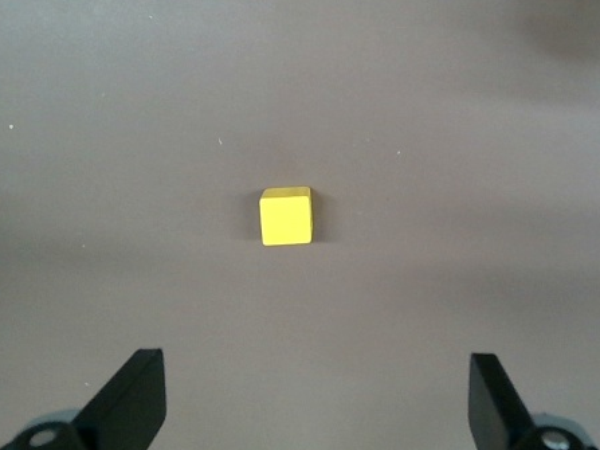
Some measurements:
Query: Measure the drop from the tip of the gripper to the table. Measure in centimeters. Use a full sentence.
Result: The fingertips are 41 cm off the table.
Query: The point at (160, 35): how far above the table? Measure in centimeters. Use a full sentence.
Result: The point at (160, 35) is 0 cm above the table.
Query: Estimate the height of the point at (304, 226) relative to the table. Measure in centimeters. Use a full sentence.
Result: The point at (304, 226) is 5 cm above the table.
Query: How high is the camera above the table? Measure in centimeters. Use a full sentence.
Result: The lens's height over the table is 56 cm.
